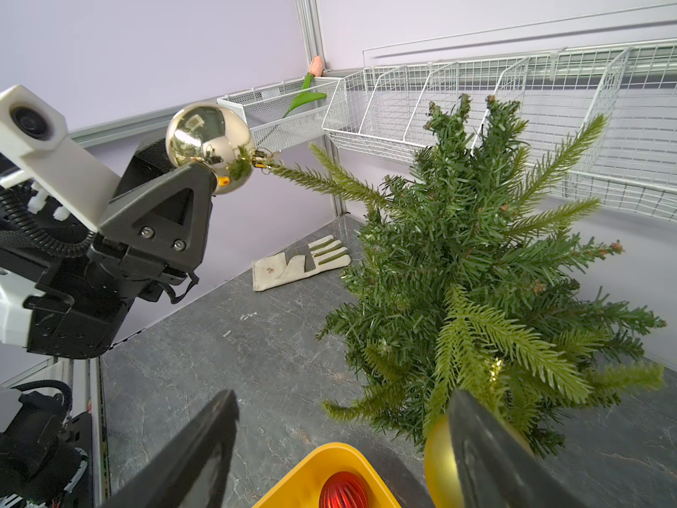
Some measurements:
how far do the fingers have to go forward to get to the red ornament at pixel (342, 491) Roughly 4.4 inches ahead of the tips.
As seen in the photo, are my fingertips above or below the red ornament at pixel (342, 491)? The fingertips appear above the red ornament at pixel (342, 491) in the photo.
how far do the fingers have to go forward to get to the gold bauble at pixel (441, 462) Roughly 0.9 inches ahead of the tips.
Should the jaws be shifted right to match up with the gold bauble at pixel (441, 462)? Yes.
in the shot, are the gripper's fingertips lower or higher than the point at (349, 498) In the shot, the gripper's fingertips appear higher than the point at (349, 498).
